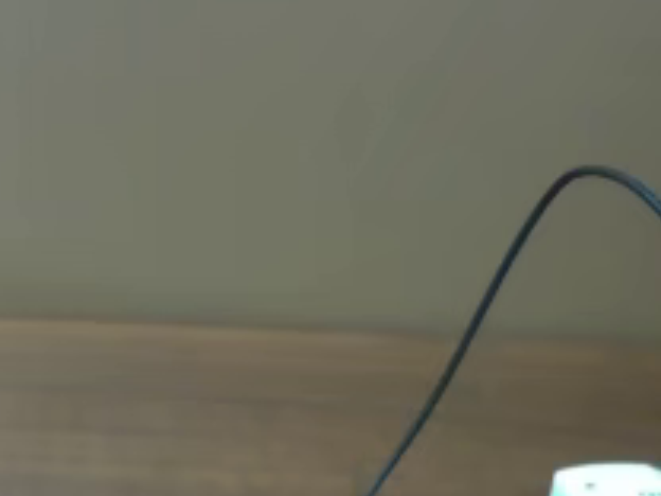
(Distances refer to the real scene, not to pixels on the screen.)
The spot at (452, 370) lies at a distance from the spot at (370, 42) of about 185 millimeters.
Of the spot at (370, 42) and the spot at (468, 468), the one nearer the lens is the spot at (468, 468).
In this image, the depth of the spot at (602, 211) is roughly 609 millimeters.
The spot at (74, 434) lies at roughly 508 millimeters from the camera.
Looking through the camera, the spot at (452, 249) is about 621 millimeters away.
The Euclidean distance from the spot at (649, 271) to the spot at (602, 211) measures 48 millimeters.
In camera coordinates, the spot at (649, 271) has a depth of 619 millimeters.
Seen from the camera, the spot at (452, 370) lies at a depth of 568 millimeters.
